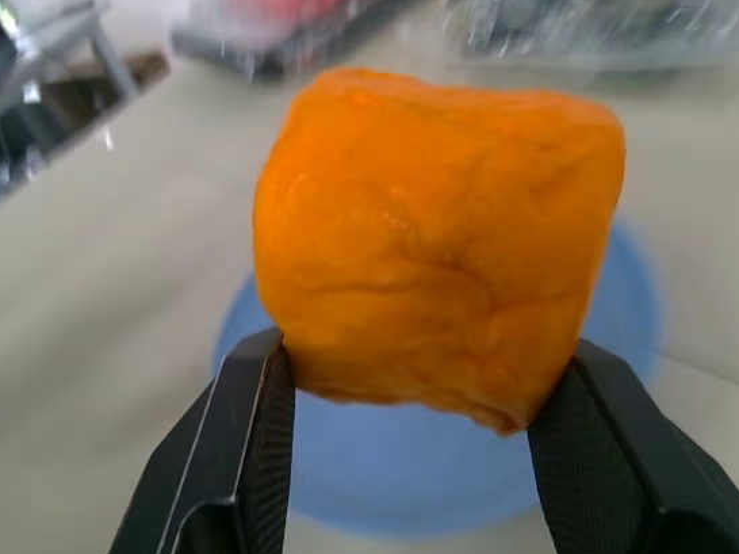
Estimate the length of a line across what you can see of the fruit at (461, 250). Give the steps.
Real size ≈ 4.9 cm
Edge pixels: (253, 207), (597, 278)
Apparent size = √((597 - 253)² + (278 - 207)²) = 351 px
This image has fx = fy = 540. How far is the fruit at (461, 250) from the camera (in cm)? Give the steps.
Depth = focal length · real size / apparent size = 540 · 4.9 / 351 = 7.5 cm
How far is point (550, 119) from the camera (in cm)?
7.2
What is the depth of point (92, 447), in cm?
30.0
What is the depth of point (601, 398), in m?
0.068
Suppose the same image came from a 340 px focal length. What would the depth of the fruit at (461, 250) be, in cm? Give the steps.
Depth = focal length · real size / apparent size = 340 · 4.9 / 351 = 4.7 cm
